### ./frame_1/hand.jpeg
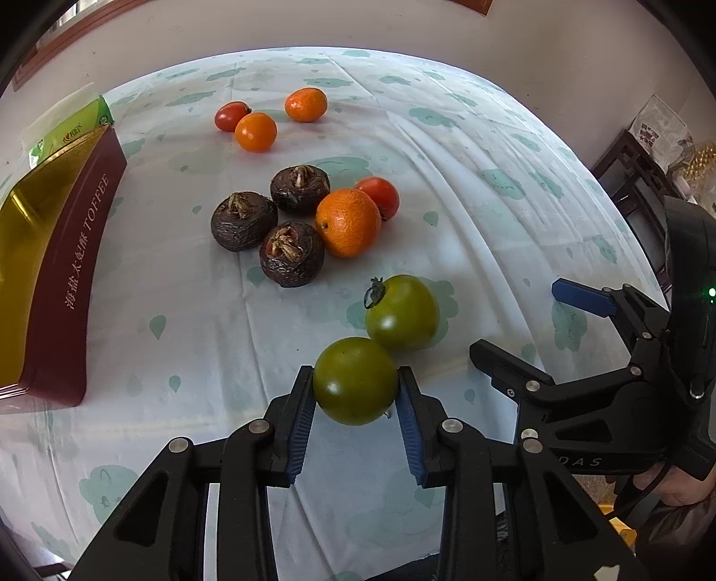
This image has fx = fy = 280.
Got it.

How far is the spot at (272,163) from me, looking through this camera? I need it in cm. 18.9 cm
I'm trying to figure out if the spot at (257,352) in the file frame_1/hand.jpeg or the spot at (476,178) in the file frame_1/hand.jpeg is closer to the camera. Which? the spot at (257,352) in the file frame_1/hand.jpeg
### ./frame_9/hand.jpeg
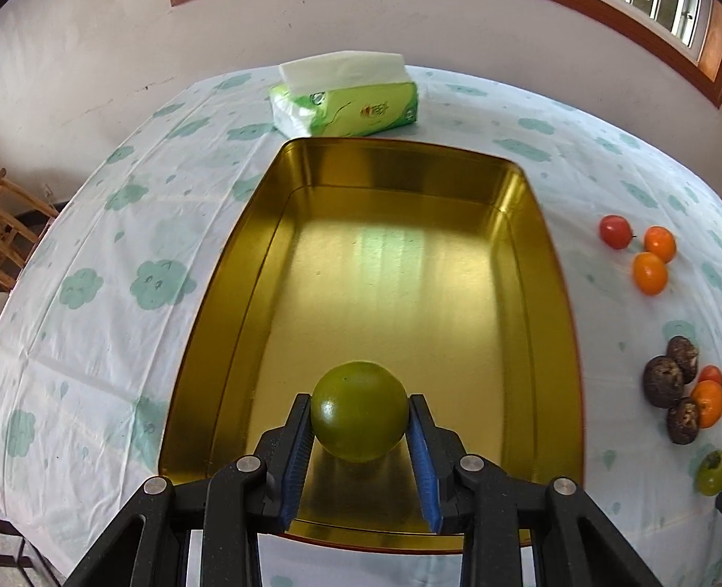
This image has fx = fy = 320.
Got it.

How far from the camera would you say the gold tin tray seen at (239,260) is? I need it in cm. 16.7 cm
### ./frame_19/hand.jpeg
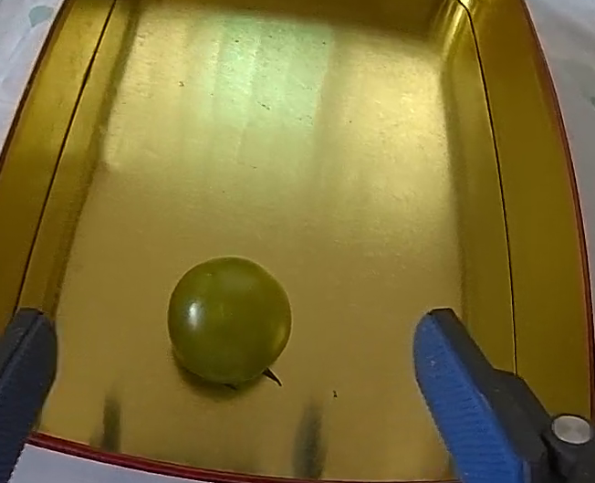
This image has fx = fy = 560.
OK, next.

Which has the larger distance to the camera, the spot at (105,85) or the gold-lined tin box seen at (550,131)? the spot at (105,85)
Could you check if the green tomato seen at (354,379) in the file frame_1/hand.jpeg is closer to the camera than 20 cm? yes
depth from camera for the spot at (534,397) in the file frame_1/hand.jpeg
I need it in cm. 9.5 cm
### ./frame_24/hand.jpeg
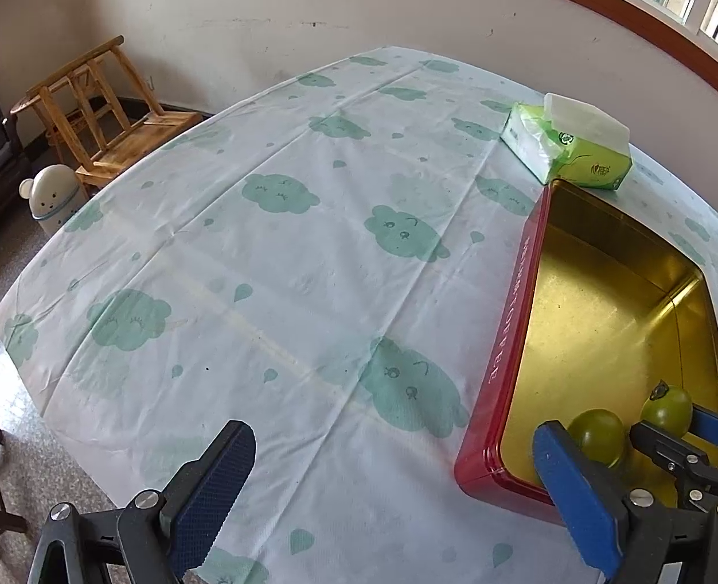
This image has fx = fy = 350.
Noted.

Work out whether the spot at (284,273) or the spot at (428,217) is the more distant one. the spot at (428,217)
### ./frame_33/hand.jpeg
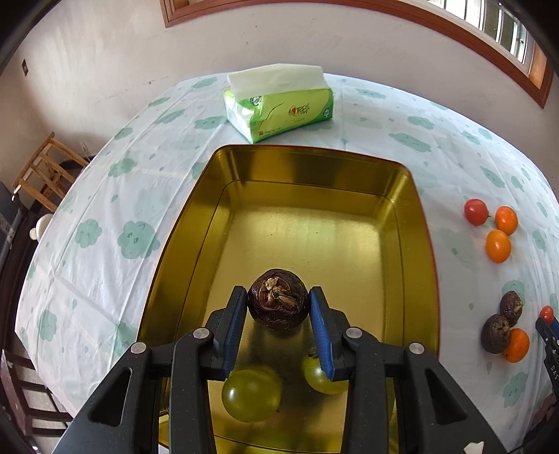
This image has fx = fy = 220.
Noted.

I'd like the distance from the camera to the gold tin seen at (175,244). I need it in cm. 13.8 cm
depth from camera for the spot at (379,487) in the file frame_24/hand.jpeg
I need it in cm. 15.2 cm
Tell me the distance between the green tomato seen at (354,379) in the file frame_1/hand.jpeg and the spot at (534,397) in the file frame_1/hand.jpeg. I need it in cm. 7.8 cm
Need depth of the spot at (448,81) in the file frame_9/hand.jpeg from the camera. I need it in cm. 42.4 cm
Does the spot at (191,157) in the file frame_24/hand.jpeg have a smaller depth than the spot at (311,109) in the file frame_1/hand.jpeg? no
